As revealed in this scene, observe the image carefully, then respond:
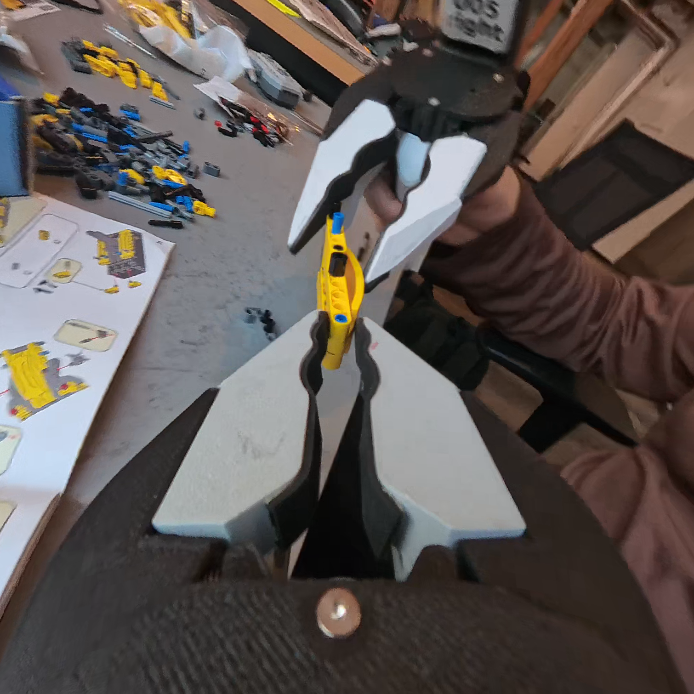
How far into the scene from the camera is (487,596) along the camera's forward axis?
51 mm

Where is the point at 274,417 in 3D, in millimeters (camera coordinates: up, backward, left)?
(-17, -86, 17)

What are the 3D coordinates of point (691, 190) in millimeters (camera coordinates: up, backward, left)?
(1850, -4488, -4073)

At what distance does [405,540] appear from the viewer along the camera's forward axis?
7.0cm

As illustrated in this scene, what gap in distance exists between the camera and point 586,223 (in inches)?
45.04

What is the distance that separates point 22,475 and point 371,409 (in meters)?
0.14

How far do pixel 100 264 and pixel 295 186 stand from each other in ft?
0.88

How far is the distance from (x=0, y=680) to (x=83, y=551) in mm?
16

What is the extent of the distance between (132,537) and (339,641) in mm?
39

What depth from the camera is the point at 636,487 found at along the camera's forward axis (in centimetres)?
27.9

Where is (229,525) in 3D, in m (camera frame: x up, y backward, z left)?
(-0.031, -0.063, 0.020)

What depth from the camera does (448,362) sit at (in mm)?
971

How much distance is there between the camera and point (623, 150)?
1.22 metres

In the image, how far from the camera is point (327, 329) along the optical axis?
134 mm

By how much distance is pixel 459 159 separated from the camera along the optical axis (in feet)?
0.62

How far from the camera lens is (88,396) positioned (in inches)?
6.15
